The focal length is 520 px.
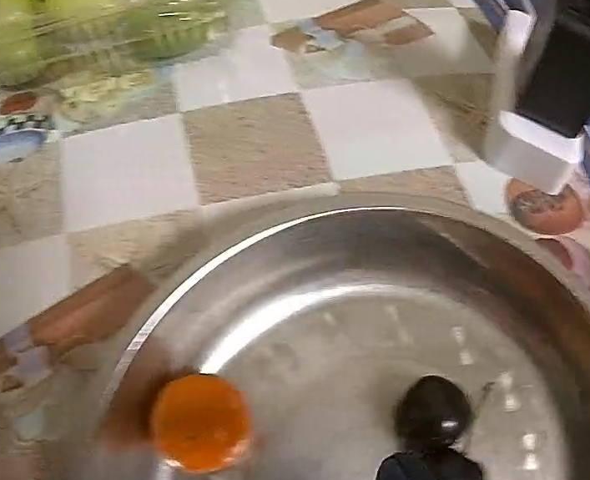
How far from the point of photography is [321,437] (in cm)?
19.5

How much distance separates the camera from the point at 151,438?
0.182 m

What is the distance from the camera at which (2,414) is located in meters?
0.189

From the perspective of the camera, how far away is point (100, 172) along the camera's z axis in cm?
24.9

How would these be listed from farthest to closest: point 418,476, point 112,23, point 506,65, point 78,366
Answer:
point 506,65
point 112,23
point 78,366
point 418,476

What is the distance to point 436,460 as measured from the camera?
18.0 cm

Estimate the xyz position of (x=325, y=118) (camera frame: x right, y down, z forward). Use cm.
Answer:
(1.8, -6.5, 27.0)

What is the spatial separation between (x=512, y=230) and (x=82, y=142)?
218 millimetres

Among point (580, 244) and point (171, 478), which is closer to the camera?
point (171, 478)

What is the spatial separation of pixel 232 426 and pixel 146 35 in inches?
8.08

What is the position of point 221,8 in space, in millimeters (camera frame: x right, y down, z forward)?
(-34, -129, 264)

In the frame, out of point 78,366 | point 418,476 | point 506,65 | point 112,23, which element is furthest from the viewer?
point 506,65

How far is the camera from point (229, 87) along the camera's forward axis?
27.8 cm

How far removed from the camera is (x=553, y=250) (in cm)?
24.1

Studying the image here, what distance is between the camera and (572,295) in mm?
196

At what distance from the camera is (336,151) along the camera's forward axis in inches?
10.24

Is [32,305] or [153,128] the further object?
[153,128]

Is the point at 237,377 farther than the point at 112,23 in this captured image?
No

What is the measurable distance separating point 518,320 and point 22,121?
0.927 ft

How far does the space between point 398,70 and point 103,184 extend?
18.1 centimetres

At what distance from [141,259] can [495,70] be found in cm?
23.8

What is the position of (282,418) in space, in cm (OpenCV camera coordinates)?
(-0.3, 7.1, 19.8)

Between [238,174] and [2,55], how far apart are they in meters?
0.154
